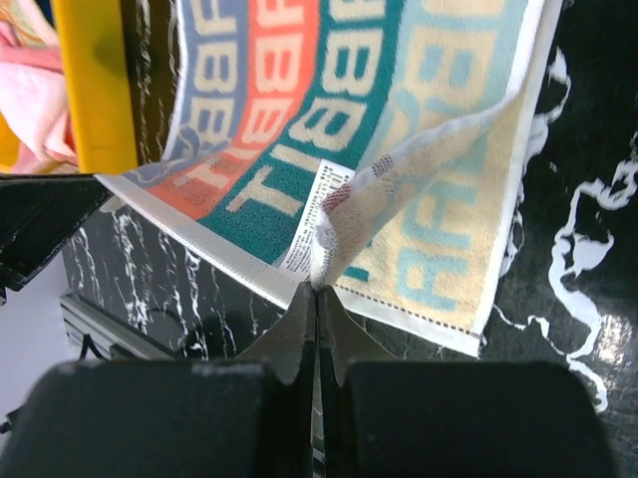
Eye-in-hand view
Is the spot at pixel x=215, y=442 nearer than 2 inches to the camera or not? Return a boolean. True
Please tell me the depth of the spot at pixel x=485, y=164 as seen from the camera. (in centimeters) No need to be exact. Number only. 20
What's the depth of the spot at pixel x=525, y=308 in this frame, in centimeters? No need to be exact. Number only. 20
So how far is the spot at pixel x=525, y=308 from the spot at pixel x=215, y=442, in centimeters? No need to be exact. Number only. 21
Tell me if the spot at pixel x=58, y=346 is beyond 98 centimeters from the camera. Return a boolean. False
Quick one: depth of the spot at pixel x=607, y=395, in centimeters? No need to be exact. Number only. 19
